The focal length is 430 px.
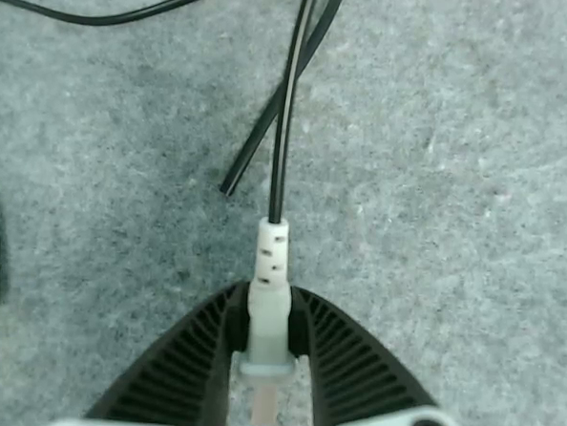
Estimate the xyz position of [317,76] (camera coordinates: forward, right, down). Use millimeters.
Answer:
(185, 15, -59)

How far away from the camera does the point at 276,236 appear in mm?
118

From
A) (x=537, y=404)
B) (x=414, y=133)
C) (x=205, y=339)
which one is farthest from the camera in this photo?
(x=414, y=133)

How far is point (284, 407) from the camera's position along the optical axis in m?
0.153

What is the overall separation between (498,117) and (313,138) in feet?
0.252

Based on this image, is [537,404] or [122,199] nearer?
[537,404]

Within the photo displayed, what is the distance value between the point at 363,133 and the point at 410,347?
0.085m

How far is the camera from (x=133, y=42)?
0.196m

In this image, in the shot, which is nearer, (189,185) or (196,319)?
(196,319)

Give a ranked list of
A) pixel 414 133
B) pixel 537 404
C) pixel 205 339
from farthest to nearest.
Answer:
pixel 414 133
pixel 537 404
pixel 205 339

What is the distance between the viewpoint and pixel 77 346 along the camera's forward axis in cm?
16.7

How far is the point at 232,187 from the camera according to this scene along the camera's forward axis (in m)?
0.175

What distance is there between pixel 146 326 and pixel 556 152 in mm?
174

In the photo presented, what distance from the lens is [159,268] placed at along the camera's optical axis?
17.0 cm

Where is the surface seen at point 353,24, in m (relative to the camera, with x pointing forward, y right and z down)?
(0.189, 0.031, -0.084)

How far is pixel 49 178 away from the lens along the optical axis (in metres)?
0.183

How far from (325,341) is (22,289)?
13.3 centimetres

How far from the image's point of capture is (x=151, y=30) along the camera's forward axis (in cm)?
19.7

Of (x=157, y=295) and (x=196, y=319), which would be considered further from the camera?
(x=157, y=295)

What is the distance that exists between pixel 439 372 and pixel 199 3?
185 millimetres

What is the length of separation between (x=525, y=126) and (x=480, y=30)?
48mm

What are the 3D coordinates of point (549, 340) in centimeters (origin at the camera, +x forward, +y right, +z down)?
(15.1, 9.5, 4.6)

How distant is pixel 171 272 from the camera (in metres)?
0.170
